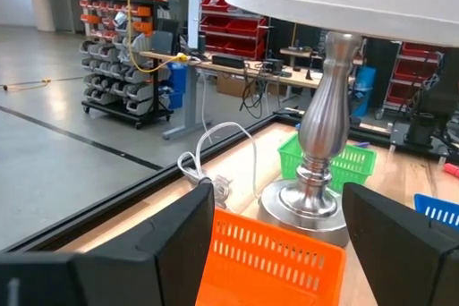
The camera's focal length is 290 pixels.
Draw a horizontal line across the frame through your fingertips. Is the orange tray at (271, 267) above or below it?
below
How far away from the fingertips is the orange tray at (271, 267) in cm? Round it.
21 cm
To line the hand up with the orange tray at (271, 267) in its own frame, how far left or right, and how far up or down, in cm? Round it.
1 cm right, then 16 cm down
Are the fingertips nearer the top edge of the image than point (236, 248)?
yes
